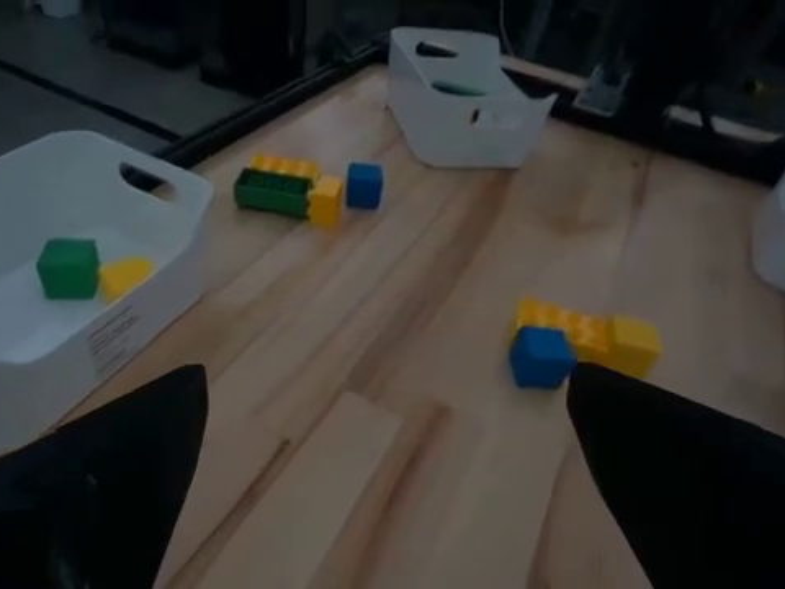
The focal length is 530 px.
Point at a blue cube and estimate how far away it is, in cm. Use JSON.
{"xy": [543, 360], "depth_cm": 33.6}
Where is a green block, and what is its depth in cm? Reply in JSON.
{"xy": [67, 264], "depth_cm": 33.9}
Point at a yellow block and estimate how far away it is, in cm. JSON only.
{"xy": [121, 275], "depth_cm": 34.0}
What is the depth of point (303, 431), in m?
0.311
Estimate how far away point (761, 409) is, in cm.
36.3
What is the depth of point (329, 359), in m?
0.353
